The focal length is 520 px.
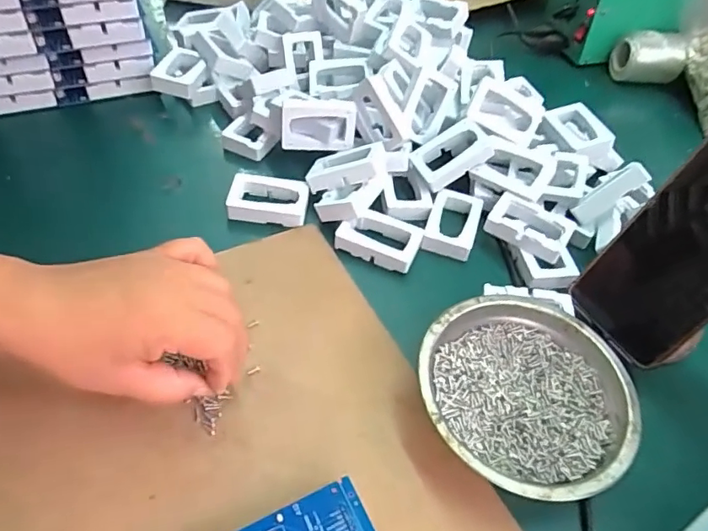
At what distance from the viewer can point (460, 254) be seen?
406 millimetres

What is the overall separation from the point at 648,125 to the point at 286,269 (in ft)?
1.613

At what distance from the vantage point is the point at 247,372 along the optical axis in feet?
1.088

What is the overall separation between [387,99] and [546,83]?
27.7cm

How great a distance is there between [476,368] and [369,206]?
6.18 inches

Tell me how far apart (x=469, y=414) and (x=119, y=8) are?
43.4 cm

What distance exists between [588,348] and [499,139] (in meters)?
0.195

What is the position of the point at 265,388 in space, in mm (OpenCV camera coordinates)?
(-56, 77, 327)

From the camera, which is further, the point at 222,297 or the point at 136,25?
the point at 136,25

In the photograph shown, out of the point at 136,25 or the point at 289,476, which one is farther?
the point at 136,25

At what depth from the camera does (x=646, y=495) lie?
30.7cm

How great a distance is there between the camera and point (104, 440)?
30.0 centimetres

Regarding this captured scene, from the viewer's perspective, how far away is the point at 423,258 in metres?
0.412

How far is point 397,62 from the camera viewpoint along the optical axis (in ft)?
1.553

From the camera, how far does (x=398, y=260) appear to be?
391 millimetres

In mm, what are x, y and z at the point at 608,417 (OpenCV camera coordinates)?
(153, 92, 314)

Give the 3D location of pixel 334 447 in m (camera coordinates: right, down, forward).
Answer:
(-0.012, 0.107, 0.305)

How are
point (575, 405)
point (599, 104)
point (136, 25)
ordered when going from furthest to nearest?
point (599, 104) > point (136, 25) > point (575, 405)

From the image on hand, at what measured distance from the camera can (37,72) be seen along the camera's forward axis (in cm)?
45.8

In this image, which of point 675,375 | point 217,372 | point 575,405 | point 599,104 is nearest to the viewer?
point 217,372

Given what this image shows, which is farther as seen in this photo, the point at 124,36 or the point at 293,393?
the point at 124,36

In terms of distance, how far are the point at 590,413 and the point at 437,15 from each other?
1.422 ft

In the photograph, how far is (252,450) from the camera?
0.987 feet
